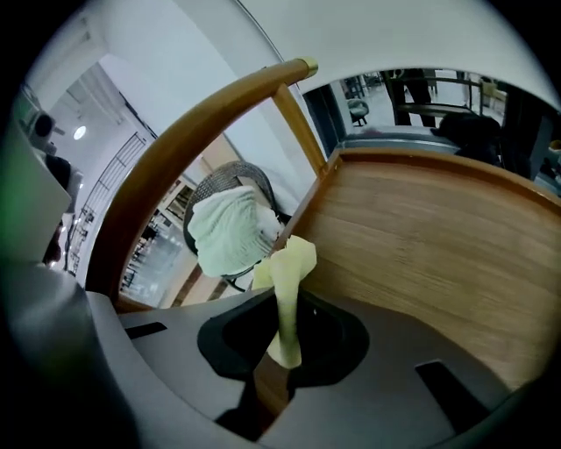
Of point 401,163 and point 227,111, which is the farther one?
point 401,163

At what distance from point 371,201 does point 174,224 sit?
5.753 ft

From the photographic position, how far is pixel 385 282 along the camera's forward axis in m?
0.077

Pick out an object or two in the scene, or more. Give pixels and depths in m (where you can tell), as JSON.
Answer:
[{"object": "yellow cloth", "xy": [286, 264], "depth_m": 0.095}, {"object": "wooden shelf", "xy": [438, 254]}]

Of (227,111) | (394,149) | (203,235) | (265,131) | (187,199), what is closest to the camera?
(227,111)

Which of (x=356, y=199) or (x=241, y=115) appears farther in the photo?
(x=356, y=199)

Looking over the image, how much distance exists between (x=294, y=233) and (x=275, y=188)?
0.692 metres

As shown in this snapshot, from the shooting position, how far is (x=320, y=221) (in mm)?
134

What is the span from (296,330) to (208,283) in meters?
1.251

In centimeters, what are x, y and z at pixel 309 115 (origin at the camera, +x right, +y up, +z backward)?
(10.7, 47.9, -48.3)

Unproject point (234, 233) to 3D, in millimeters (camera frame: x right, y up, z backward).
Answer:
(-180, -34, -450)

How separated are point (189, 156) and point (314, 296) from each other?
121 mm

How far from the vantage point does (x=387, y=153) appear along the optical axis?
11.4 cm

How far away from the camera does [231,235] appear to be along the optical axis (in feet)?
1.493

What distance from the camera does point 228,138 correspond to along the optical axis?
1.982 ft

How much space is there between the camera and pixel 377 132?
23.55 inches

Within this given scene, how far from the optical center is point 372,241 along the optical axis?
9.7 cm

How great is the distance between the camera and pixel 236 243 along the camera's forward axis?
17.30 inches
